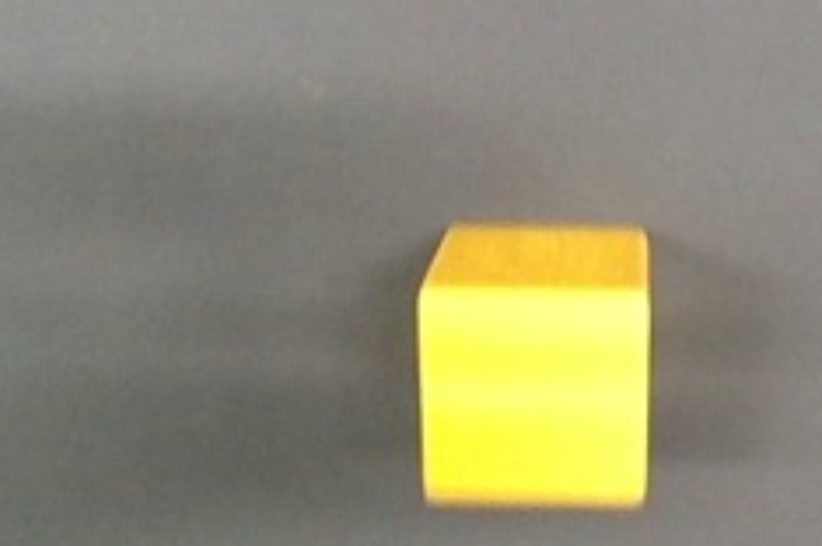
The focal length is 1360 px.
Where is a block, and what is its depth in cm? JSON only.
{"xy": [529, 365], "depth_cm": 28.8}
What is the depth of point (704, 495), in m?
0.354
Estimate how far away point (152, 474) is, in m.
0.353
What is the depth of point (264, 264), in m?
0.339
